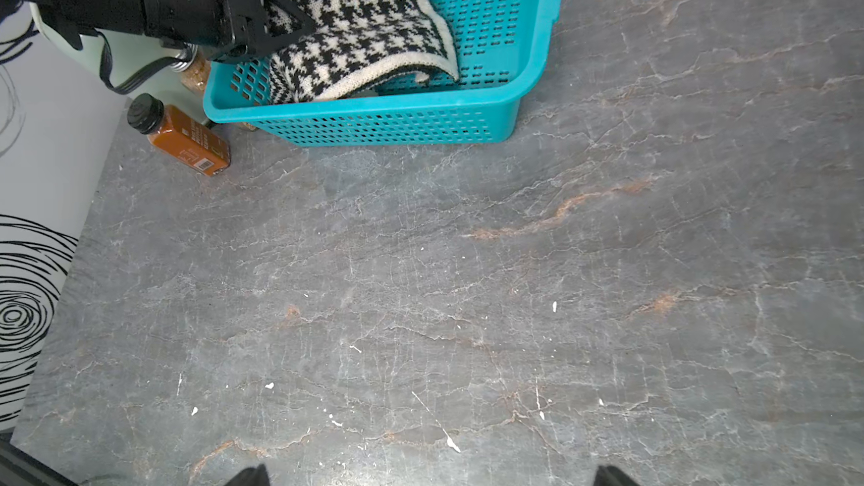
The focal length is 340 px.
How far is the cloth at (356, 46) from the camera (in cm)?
36.5
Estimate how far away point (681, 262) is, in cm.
28.4
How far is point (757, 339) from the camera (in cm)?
25.8
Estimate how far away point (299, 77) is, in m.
0.359
